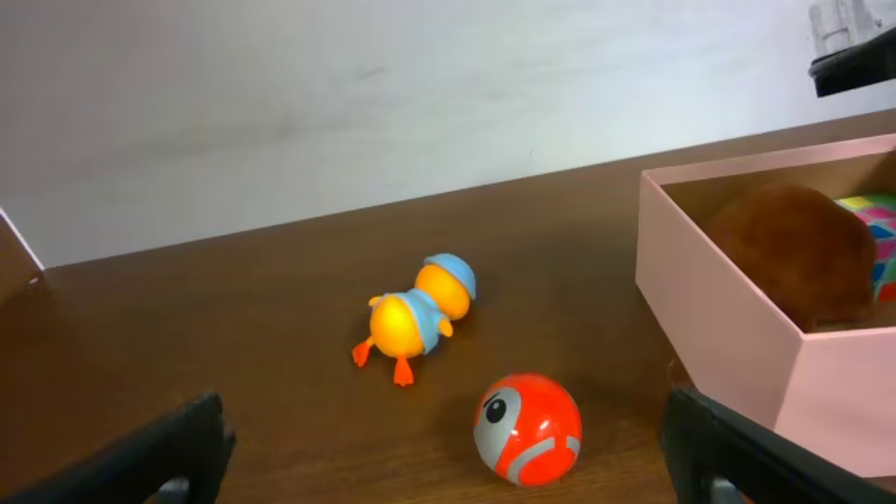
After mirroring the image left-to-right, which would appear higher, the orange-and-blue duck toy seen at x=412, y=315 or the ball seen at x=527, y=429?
the orange-and-blue duck toy

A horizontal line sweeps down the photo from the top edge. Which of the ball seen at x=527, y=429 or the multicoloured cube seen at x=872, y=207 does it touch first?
the multicoloured cube

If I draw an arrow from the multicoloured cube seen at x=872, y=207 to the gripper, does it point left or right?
left

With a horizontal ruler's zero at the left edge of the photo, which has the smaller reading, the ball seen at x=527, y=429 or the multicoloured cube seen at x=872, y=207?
the ball

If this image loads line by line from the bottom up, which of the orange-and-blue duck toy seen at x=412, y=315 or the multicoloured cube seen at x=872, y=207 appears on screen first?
the orange-and-blue duck toy

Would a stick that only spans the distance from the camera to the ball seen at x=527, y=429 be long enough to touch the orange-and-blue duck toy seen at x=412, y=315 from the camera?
no

